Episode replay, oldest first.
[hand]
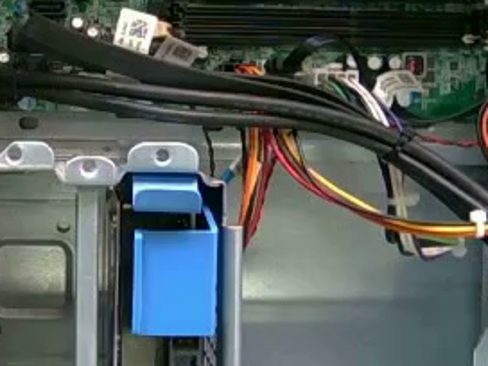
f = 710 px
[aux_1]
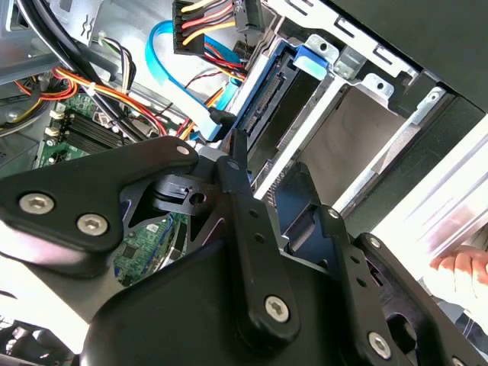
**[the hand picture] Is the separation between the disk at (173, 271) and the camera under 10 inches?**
yep

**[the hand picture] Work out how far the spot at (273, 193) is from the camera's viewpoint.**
13.6 inches

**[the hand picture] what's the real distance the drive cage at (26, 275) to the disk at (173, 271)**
6.6 inches

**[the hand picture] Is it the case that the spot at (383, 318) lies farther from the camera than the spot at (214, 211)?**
yep

